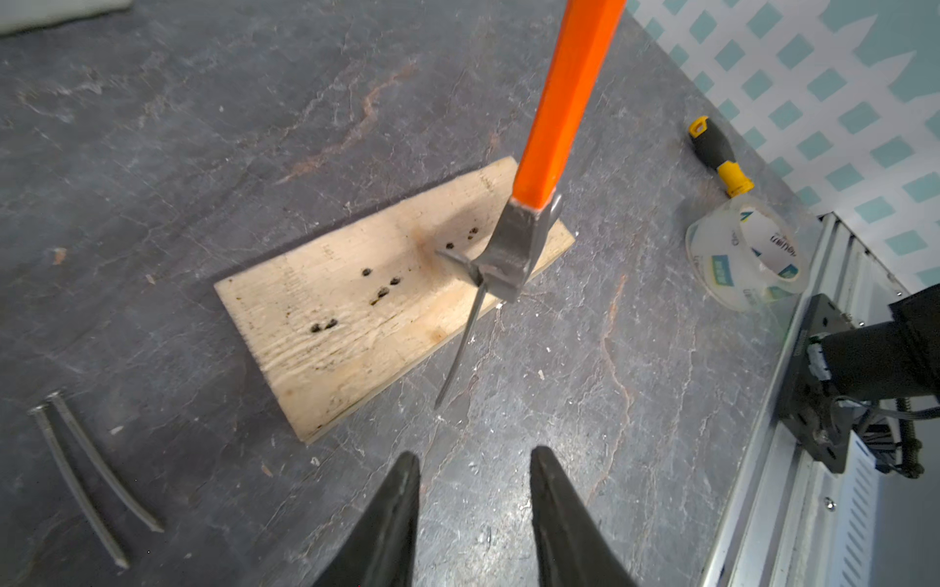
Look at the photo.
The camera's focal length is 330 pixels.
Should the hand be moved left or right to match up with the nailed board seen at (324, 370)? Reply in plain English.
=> In the photo, the nailed board seen at (324, 370) is found to the left of the gripper.
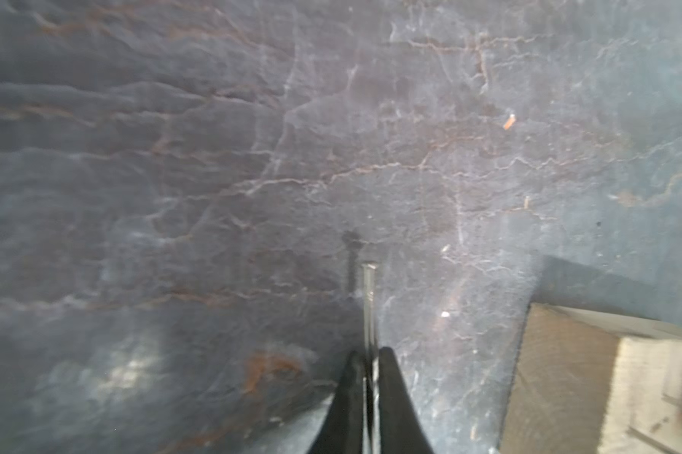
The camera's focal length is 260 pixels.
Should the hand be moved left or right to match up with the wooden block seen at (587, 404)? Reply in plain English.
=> In the photo, the wooden block seen at (587, 404) is found to the right of the gripper.
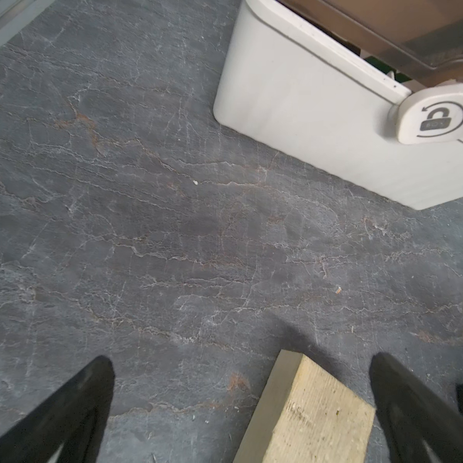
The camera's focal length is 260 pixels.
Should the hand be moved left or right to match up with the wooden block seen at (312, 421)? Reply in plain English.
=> In the photo, the wooden block seen at (312, 421) is found to the right of the gripper.
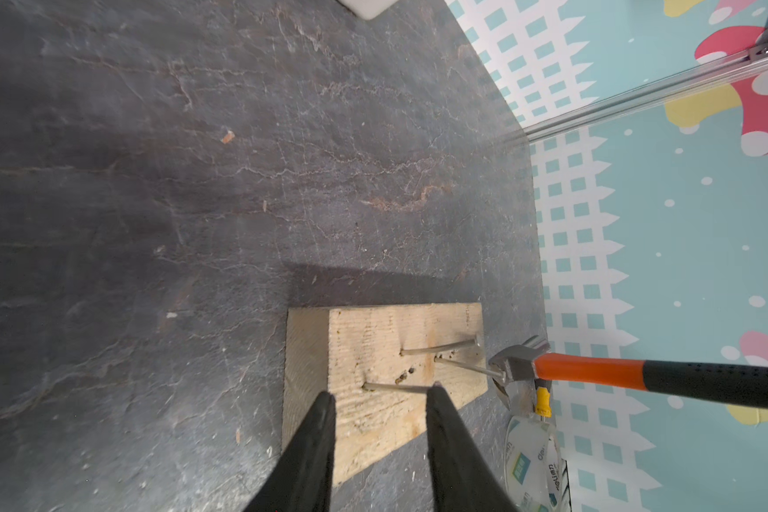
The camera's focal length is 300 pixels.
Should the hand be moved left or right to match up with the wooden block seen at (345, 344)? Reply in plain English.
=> In the photo, the wooden block seen at (345, 344) is found to the left of the gripper.
